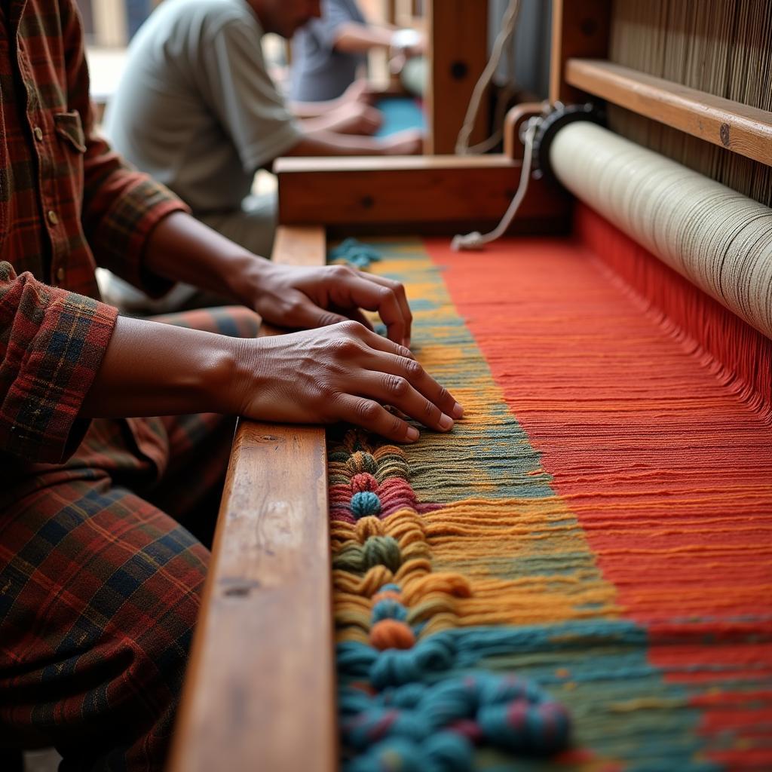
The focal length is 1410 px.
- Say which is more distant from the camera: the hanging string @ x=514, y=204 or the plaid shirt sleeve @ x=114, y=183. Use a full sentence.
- Measured from the camera, the farther of the hanging string @ x=514, y=204 and the plaid shirt sleeve @ x=114, y=183 is the hanging string.
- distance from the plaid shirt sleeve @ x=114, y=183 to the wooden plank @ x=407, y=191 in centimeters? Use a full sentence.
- The straight-line distance between the plaid shirt sleeve @ x=114, y=183 and the wooden plank @ x=407, y=191 is 49 centimeters.
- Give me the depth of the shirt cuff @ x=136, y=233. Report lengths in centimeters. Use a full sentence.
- The distance between the lens and the shirt cuff @ x=136, y=233 is 181 centimeters.
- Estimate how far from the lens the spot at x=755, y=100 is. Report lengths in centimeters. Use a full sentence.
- The spot at x=755, y=100 has a depth from the camera of 158 centimeters.
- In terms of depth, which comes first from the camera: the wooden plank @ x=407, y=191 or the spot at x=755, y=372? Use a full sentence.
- Of the wooden plank @ x=407, y=191 and the spot at x=755, y=372, the shallower in depth is the spot at x=755, y=372.
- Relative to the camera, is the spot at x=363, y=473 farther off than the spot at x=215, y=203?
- No
